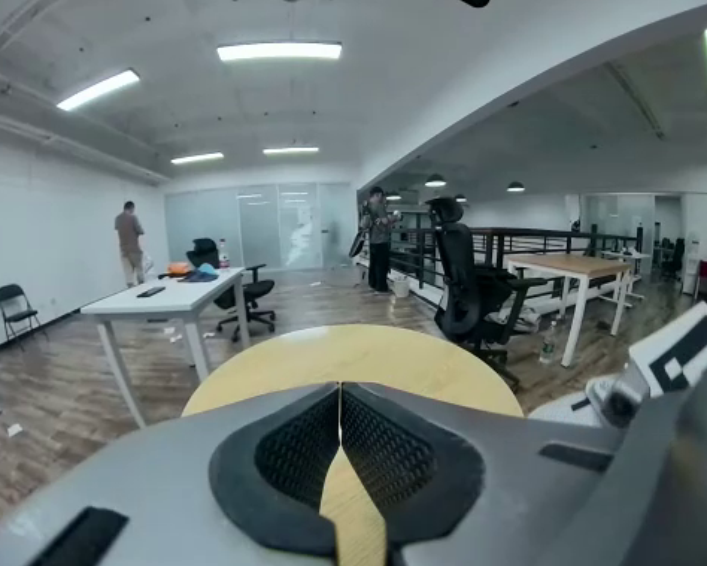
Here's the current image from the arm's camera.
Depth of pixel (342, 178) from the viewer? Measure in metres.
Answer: 5.61
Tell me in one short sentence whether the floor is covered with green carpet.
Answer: No, the floor has a wood-plank look.
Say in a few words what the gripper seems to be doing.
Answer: Hovering empty near a round table
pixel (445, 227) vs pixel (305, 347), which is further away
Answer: pixel (445, 227)
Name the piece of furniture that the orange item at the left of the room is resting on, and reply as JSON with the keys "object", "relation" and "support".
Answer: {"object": "orange item", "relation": "on", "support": "white table"}
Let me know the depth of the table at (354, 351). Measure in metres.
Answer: 0.55
